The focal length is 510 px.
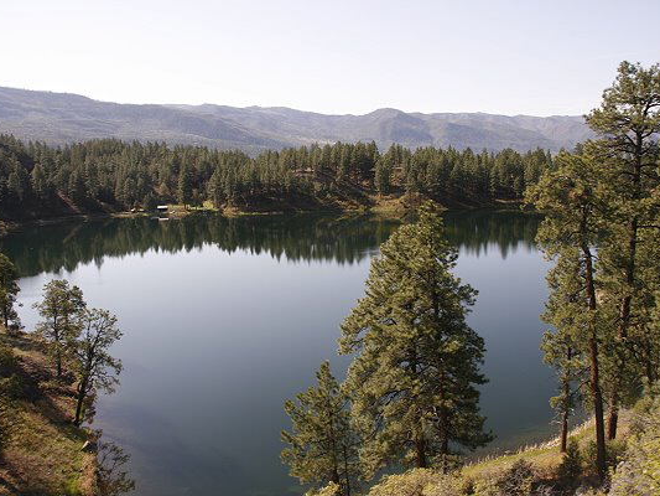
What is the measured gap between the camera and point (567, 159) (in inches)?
780

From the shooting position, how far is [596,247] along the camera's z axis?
21.2 meters

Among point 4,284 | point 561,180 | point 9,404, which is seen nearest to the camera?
point 561,180

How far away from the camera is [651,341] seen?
20.8 metres

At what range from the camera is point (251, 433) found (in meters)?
39.8

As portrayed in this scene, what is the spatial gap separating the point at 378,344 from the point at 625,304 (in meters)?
11.0

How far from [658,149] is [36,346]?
5726cm

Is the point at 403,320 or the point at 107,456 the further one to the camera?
the point at 107,456

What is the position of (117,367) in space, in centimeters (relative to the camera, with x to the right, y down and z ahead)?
(-1769, 994, 4227)

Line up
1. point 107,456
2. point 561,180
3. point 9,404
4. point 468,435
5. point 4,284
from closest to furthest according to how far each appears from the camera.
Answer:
1. point 561,180
2. point 468,435
3. point 9,404
4. point 107,456
5. point 4,284

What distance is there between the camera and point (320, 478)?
26.2 meters

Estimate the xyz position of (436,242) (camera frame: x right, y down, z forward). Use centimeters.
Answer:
(498, -26, 2357)

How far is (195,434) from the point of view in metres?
40.8

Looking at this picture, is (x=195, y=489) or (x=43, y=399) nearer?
(x=195, y=489)

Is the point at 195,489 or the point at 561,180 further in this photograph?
the point at 195,489

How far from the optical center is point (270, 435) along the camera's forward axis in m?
39.3

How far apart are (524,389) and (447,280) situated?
26.2 meters

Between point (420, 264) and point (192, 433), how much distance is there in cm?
2783

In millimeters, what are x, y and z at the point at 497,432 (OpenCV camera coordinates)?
(12398, 13625, 37328)

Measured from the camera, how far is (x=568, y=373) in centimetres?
2556

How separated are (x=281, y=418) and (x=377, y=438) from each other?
1916cm

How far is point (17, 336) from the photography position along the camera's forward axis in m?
56.1

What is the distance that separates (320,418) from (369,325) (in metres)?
5.76
